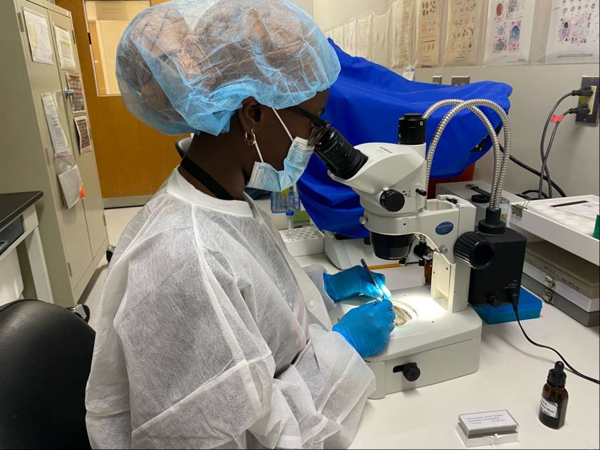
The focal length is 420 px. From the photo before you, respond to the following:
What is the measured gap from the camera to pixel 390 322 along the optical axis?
821 millimetres

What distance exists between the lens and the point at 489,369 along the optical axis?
2.64 feet

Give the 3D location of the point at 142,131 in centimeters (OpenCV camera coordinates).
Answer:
(-149, -88, 392)

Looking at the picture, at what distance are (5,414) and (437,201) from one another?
0.84 m

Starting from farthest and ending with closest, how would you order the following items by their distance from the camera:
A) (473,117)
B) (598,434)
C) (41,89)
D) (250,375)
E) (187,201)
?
(41,89) > (473,117) > (187,201) > (250,375) > (598,434)

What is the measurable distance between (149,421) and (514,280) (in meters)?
0.70

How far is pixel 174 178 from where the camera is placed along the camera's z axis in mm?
739

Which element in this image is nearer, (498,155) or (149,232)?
(149,232)

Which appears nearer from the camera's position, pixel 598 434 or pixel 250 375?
pixel 598 434

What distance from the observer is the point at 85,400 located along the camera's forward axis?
0.69m

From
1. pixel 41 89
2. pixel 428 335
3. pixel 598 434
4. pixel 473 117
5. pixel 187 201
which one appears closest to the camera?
pixel 598 434

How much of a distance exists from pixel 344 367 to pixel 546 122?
1.67ft

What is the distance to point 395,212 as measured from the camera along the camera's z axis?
774mm

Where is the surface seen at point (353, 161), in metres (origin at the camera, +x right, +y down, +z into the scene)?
(0.09, -0.11, 0.73)

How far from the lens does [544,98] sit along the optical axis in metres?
0.66

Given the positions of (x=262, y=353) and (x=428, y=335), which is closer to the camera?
(x=262, y=353)

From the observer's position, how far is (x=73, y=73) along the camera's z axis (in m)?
2.38

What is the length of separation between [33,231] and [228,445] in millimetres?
1683

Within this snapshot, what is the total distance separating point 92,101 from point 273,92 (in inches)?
148

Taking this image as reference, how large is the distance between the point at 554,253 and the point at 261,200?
3.92 ft

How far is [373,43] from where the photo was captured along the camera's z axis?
1797mm

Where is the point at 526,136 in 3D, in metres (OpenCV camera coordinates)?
(0.37, -0.15, 0.68)

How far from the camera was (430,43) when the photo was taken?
1.43m
